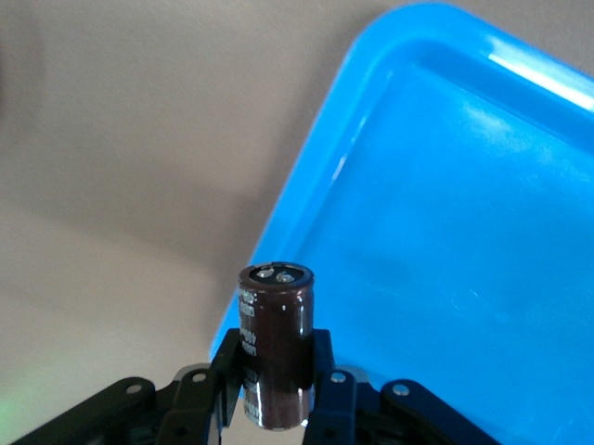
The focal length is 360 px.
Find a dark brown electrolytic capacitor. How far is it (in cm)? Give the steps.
Location: (276, 334)
Edges: (240, 346), (313, 346)
Apparent span = 313 - 240 = 73 px
Physical span ~ 2.9 cm
Depth = focal length * physical span / apparent span = 360 * 2.9 / 73 = 14.3 cm
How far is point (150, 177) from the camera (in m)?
0.230
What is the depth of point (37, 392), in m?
0.323
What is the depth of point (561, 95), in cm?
15.8
